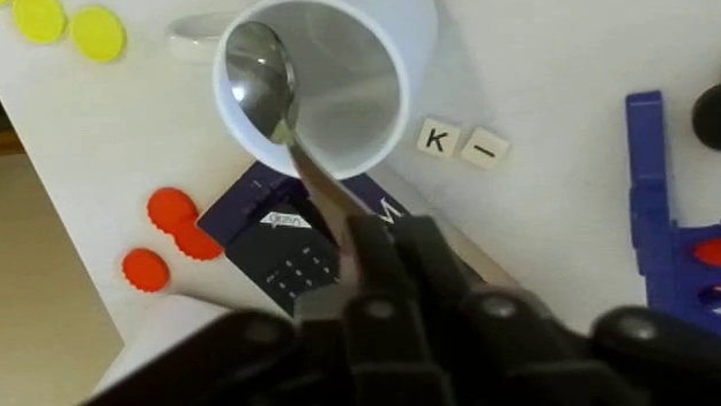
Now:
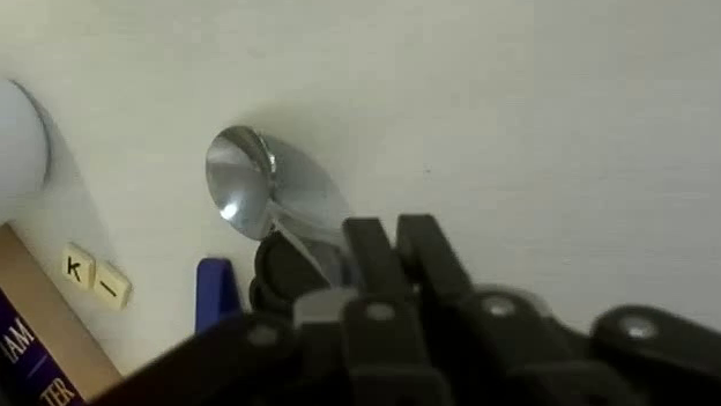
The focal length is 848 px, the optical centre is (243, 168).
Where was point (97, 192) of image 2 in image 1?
[484, 56]
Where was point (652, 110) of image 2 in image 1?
out of view
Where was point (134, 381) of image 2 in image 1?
on the gripper
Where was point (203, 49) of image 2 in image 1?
out of view
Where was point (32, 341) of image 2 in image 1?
[397, 218]
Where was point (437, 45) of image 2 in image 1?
out of view
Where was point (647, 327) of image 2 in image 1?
on the gripper
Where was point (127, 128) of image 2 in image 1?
out of view
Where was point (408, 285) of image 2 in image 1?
on the gripper
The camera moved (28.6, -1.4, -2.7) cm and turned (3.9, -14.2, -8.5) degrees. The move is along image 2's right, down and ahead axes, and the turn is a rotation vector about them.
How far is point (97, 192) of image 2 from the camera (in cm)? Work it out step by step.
Match in image 1: (484, 56)
Lens distortion: small
Without the rotation = (484, 56) rotated by (-3.9, 14.2, 8.5) degrees = (743, 163)
Disparity in x = 743 - 97 = 646 px
Pixels from centre = 743 - 243 = 500 px
Depth = (focal length * move right - pixels from centre * move ahead) / disparity = (848 * 28.6 - 500 * (-2.7)) / 646 = (24252.8 - (-1350)) / 646 = 25602.8 / 646 = 39.6 cm
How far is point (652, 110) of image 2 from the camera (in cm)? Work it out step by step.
Match in image 1: out of view, so can't triangulate
Depth by eye ≈ 22.8 cm
